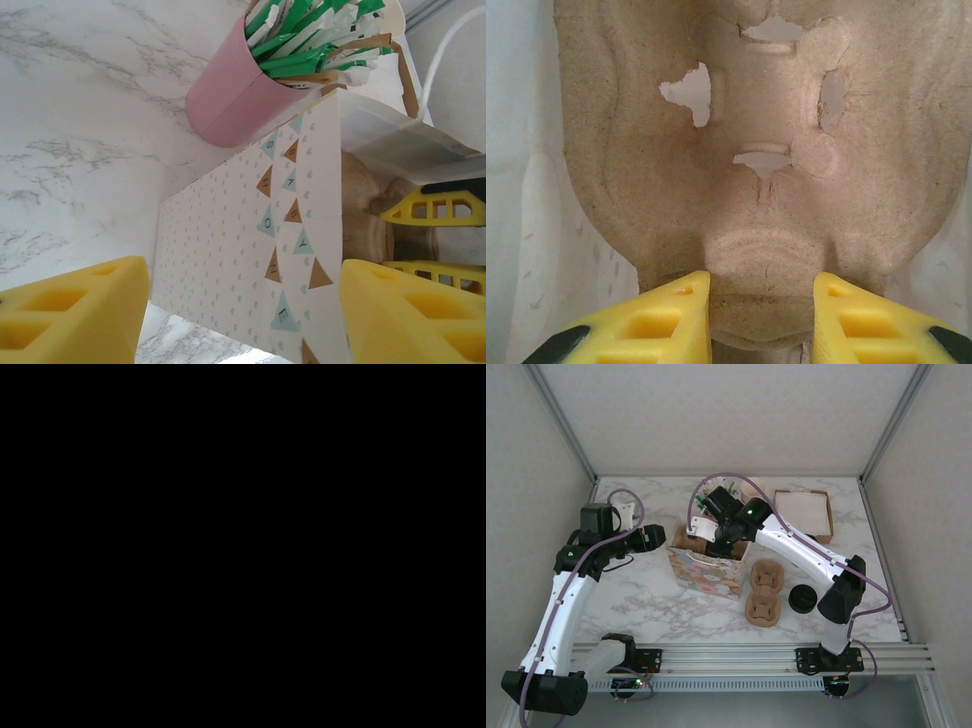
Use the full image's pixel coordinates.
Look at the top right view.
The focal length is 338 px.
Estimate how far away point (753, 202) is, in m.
0.10
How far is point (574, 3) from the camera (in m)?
0.08
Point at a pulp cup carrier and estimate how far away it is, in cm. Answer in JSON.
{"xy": [768, 211], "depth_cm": 9.9}
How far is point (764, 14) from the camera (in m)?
0.10
